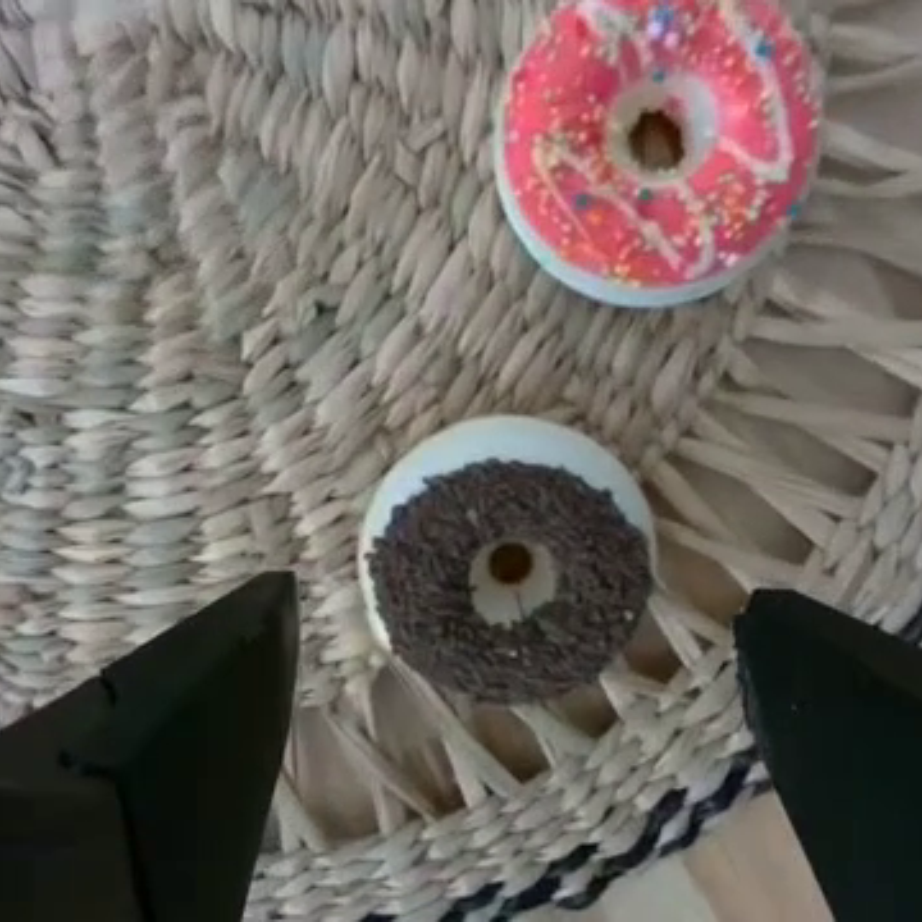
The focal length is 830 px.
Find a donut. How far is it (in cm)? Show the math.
Pixel: (656, 126)
Edge pixels: (495, 153), (815, 153)
Size in pixels = 815 - 495 = 320 px
True size ≈ 4.7 cm
Distance = focal length * true size / size in pixels = 830 * 4.7 / 320 = 12.2 cm
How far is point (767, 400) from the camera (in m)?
0.144
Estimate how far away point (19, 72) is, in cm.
14.3
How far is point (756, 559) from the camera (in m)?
0.148
